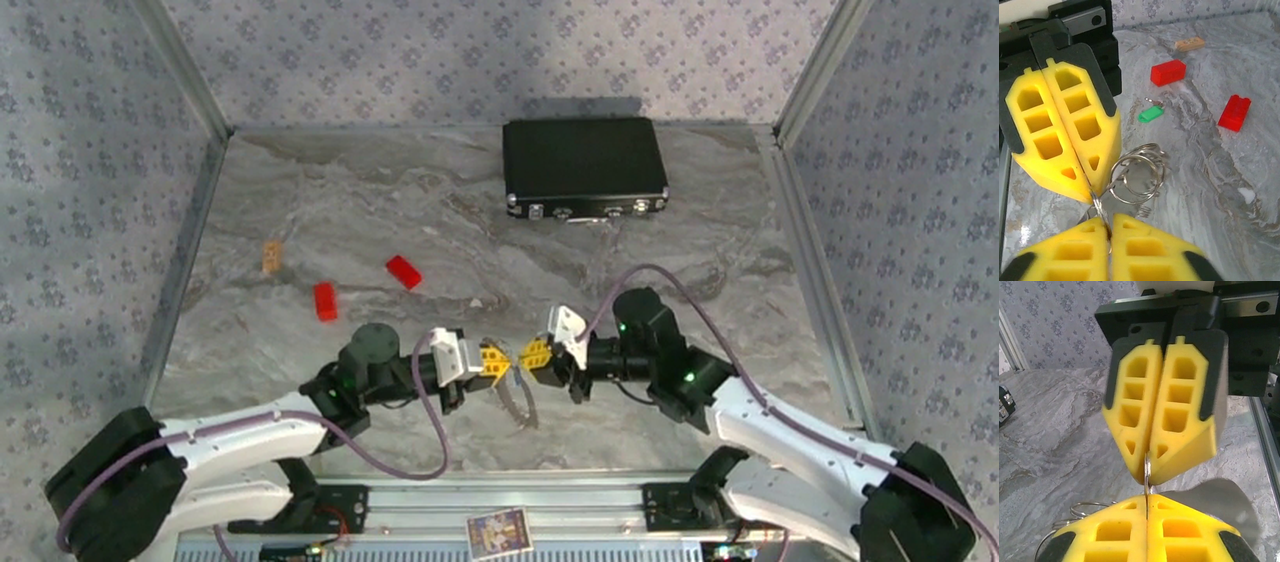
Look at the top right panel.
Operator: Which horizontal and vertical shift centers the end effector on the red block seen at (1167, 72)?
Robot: Needs 11.2 cm to the right and 0.7 cm up to point at the red block seen at (1167, 72).
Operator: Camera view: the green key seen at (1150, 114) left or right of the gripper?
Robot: My answer: right.
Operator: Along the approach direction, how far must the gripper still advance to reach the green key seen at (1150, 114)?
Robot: That'd be 29.1 cm.
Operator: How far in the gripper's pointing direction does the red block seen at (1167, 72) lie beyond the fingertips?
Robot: Estimated 36.3 cm.
